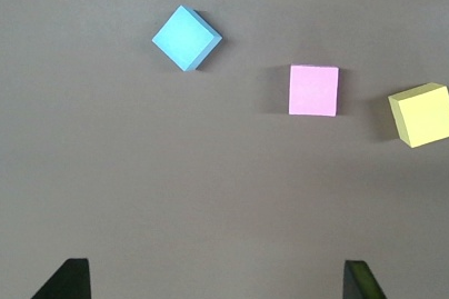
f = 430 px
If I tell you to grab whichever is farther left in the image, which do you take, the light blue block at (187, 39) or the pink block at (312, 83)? the light blue block
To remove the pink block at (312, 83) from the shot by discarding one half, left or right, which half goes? right
